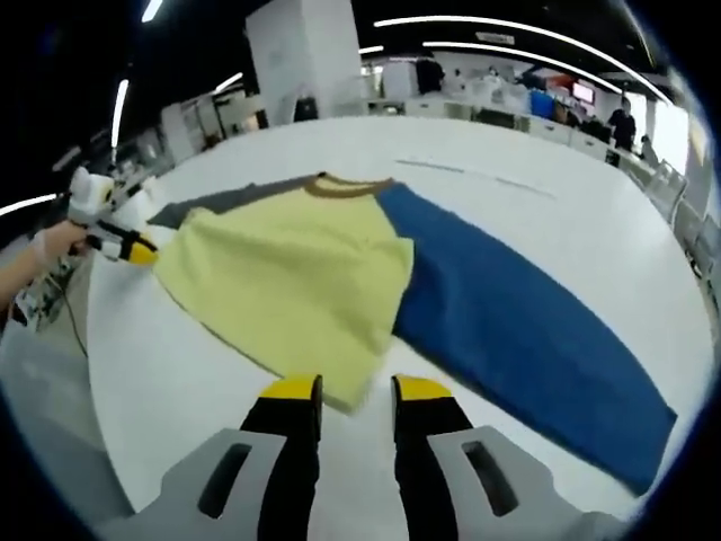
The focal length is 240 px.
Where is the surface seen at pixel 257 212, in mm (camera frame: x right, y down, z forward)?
(-137, -82, 306)

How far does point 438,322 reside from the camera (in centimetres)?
14.4

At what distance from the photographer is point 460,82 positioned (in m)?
3.52

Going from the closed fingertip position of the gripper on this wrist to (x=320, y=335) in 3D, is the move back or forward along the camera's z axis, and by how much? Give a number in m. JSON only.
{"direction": "forward", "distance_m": 0.023}

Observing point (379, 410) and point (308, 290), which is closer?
point (379, 410)

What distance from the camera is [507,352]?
12.0 cm

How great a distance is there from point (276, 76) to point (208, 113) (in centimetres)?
347.1

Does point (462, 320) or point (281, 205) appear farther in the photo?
point (281, 205)

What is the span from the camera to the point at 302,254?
196 millimetres

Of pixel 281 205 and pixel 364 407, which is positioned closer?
pixel 364 407

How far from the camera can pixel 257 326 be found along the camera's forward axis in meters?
0.17

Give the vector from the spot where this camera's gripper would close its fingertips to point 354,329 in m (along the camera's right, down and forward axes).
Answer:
(-0.012, -0.019, 0.020)

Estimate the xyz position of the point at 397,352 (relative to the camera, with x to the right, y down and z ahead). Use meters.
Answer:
(0.025, 0.050, 0.139)

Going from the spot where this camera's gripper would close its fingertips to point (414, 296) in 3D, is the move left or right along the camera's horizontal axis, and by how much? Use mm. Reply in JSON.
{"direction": "right", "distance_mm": 29}

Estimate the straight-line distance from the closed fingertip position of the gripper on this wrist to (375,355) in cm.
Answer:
1.1

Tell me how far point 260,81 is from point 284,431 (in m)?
3.67

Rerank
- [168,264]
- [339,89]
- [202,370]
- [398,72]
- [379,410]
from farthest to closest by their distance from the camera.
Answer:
[339,89], [398,72], [168,264], [202,370], [379,410]

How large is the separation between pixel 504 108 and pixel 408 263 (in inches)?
89.83

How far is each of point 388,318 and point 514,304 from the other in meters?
0.09

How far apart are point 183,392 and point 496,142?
740 mm

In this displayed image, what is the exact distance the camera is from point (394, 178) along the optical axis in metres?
0.33

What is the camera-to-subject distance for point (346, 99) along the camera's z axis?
2.16 metres

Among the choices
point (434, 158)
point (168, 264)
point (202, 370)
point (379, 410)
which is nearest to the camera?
point (379, 410)

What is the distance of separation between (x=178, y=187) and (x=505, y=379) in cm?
93.3

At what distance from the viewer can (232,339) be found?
0.16 meters

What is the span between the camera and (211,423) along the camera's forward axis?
0.361 feet

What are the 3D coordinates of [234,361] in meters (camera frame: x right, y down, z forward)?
(-0.086, 0.064, 0.145)
